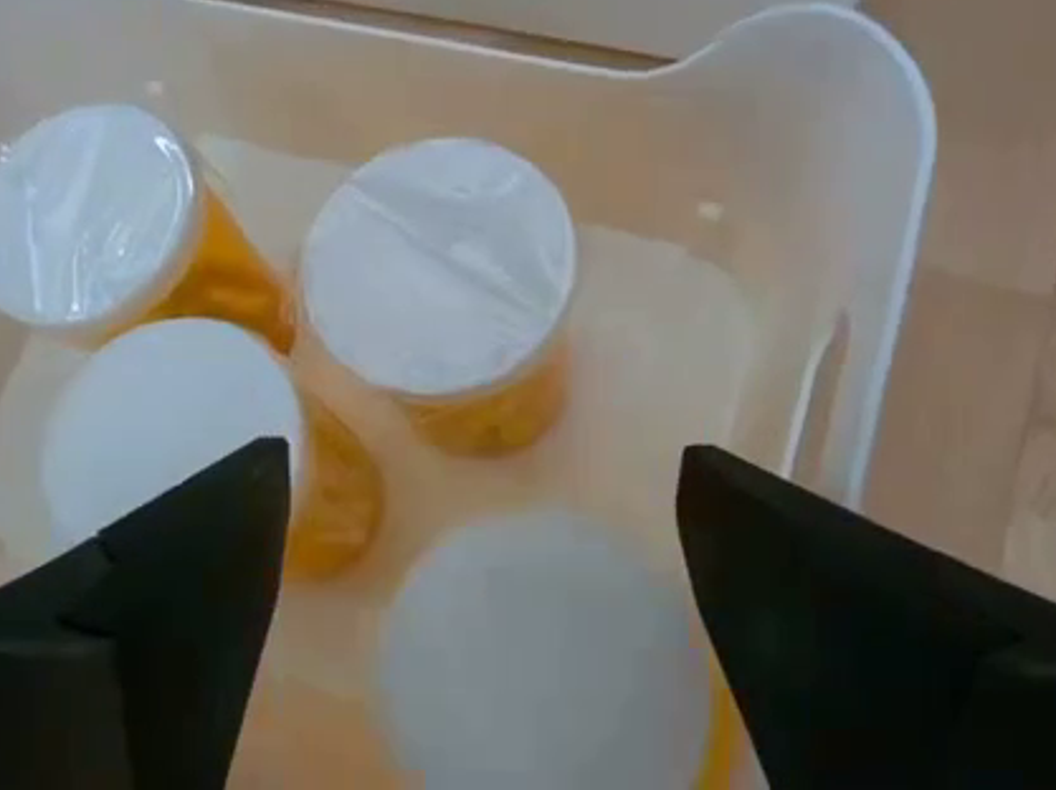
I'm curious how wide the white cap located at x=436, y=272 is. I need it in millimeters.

~44 millimeters

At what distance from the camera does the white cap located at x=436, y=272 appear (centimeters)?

~13.2 centimeters

